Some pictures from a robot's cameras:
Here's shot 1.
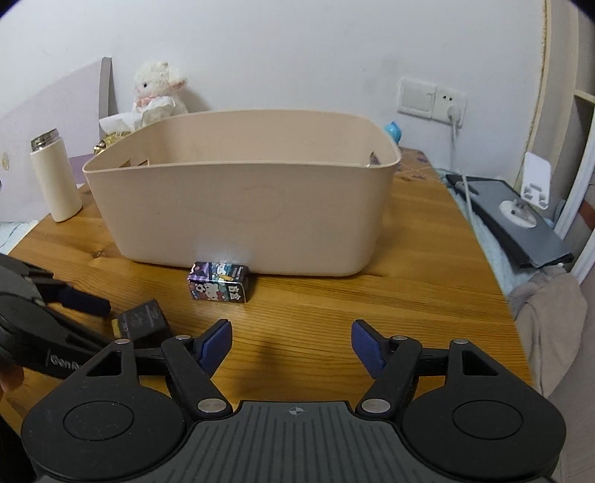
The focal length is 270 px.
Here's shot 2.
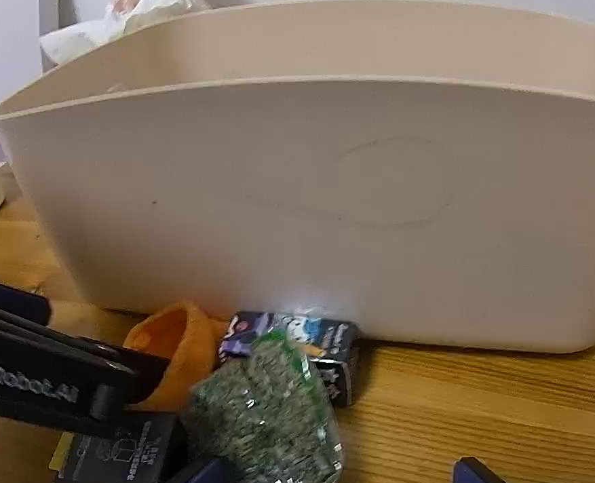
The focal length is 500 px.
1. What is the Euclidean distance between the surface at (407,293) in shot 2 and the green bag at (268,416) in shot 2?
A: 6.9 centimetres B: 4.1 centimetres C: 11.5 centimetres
A
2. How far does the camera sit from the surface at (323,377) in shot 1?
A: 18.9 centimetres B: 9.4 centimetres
A
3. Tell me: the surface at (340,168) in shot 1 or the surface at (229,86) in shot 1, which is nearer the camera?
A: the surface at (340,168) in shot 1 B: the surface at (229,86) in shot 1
A
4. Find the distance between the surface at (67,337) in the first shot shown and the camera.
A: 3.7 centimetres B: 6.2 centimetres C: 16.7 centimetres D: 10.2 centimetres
D
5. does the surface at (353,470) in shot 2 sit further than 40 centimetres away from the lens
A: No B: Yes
A
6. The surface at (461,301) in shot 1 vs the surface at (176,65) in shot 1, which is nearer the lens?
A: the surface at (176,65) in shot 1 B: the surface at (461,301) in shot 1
B
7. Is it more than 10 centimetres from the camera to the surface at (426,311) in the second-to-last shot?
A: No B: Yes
B
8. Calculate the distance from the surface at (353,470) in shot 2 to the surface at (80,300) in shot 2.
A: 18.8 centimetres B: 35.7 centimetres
A
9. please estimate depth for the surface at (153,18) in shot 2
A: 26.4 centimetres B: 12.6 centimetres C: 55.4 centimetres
C
